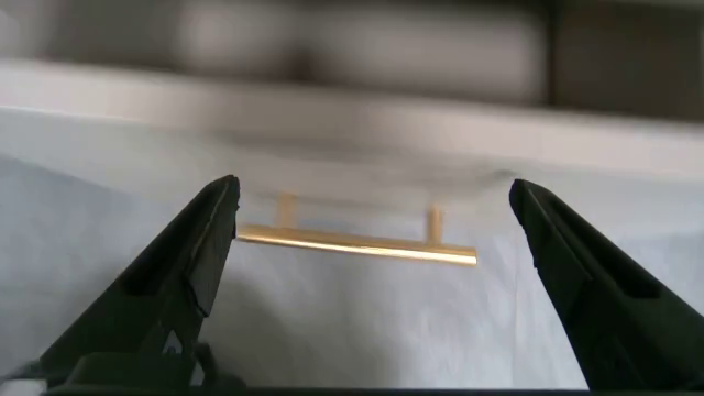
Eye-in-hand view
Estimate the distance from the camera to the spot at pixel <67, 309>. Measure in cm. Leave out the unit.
63.4

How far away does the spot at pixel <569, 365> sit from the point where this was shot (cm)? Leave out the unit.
59.2

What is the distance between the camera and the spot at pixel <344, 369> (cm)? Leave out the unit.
60.0

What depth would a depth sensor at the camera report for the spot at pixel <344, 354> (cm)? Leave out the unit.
60.5

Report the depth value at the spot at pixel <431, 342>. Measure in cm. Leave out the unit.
60.3

